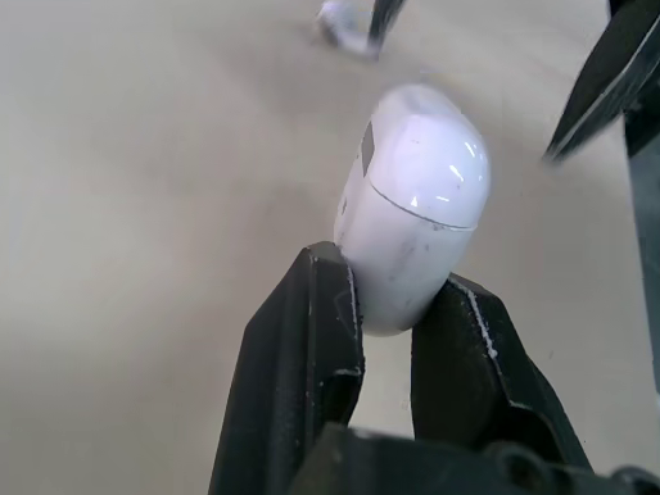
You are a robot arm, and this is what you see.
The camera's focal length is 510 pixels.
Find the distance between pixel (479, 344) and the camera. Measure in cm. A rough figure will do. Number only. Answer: 7
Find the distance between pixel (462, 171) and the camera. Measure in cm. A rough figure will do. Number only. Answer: 8
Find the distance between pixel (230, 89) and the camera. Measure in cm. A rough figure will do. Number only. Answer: 18
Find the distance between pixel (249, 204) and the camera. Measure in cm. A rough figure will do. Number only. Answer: 15
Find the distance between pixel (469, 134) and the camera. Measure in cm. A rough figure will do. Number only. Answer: 8
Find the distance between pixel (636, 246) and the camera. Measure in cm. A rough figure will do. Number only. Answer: 20
